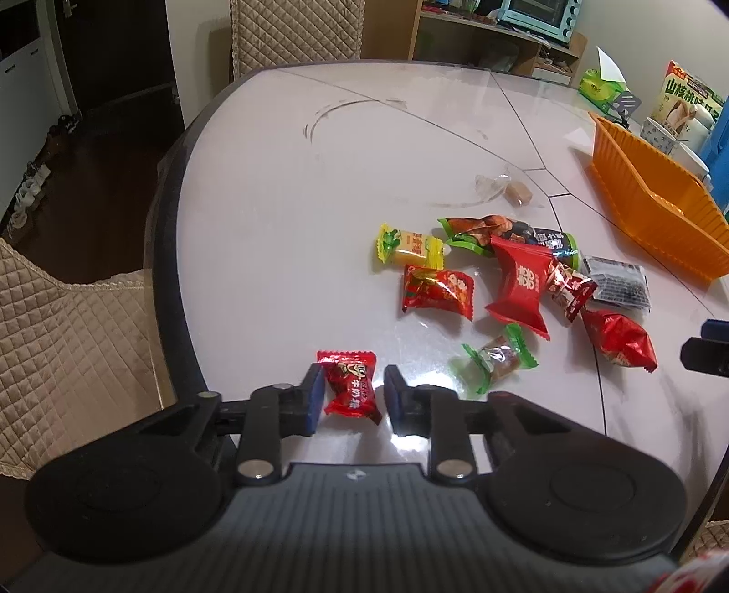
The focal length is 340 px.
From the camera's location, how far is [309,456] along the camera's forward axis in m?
0.15

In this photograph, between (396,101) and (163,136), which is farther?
(163,136)

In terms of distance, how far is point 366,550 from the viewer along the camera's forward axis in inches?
1.59

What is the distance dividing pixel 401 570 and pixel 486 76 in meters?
0.71

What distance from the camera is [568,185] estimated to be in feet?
1.06

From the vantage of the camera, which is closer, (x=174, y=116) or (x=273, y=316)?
(x=273, y=316)

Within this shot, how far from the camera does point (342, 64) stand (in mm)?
465

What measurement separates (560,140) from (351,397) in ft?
1.55

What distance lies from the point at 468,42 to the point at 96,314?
1.71 meters

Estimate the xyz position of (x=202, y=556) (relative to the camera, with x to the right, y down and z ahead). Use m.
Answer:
(-0.023, 0.040, 0.035)

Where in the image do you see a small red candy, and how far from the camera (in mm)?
(351, 387), 156 mm

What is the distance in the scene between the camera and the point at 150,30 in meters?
1.57

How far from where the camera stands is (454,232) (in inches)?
9.17

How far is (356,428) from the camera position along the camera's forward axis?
163mm

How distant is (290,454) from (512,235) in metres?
0.20

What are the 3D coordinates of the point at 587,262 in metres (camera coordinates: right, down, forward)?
(0.179, -0.020, 0.219)

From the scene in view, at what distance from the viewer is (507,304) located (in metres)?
0.19

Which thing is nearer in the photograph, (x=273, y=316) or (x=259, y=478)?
(x=259, y=478)
